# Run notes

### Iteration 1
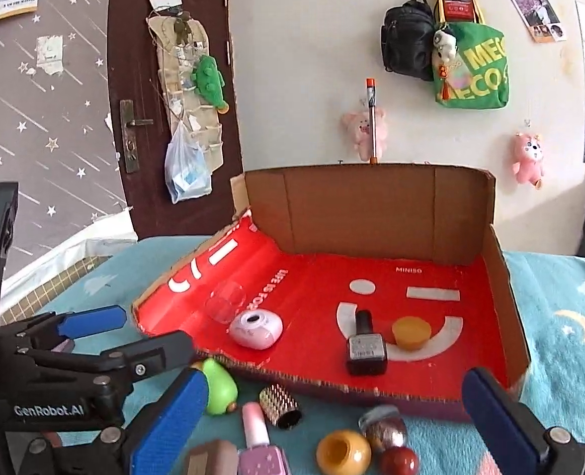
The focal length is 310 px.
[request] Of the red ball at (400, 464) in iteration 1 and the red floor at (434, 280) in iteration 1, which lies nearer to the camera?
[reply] That would be the red ball.
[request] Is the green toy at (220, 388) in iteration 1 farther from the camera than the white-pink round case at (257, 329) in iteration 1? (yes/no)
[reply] No

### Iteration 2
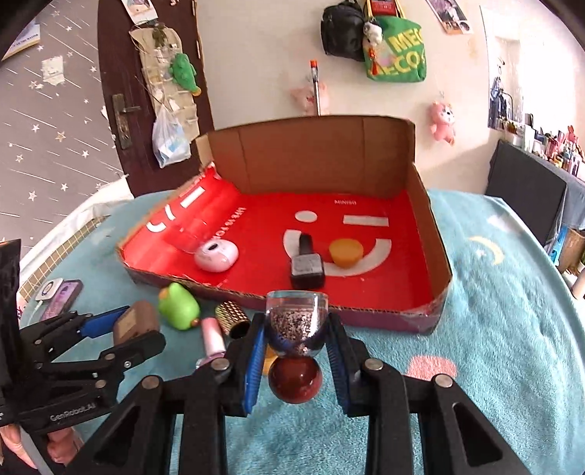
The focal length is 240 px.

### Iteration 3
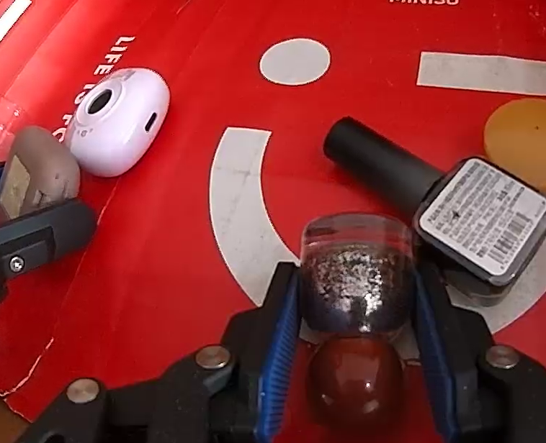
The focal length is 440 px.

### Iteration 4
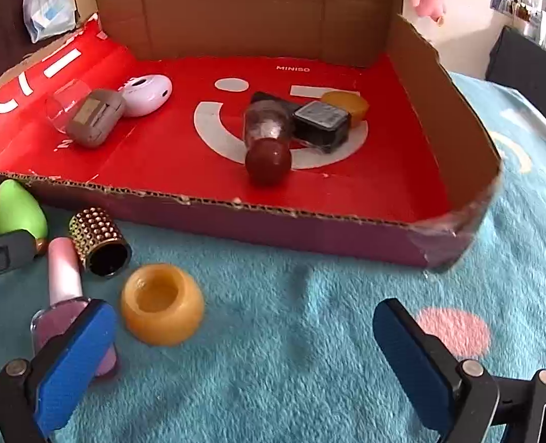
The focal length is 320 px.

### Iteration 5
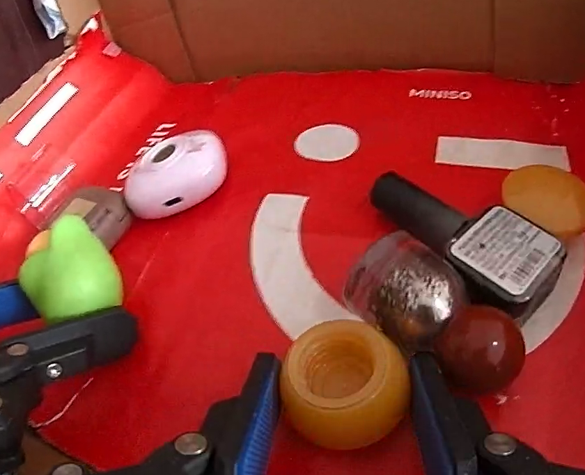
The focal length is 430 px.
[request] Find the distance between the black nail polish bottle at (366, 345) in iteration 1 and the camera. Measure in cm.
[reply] That's 24.6cm.
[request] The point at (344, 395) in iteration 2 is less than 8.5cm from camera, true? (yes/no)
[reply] Yes
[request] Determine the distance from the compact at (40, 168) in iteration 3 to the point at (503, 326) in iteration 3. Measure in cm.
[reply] Roughly 16.8cm in a straight line.
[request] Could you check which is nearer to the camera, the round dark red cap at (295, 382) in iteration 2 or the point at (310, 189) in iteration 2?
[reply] The round dark red cap at (295, 382) in iteration 2 is closest.
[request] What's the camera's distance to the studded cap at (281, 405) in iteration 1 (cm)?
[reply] Approximately 20.0cm.
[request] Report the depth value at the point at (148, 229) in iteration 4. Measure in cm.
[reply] Depth: 16.1cm.
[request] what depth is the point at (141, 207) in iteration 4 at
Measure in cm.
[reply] The camera is 13.4cm from the point at (141, 207) in iteration 4.
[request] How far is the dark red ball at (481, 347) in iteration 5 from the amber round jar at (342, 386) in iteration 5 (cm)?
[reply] The distance is about 3.9cm.
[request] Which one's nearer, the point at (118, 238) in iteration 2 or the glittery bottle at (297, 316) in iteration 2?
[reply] Should be the glittery bottle at (297, 316) in iteration 2.
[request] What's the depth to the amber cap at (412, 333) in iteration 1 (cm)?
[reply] About 25.5cm.
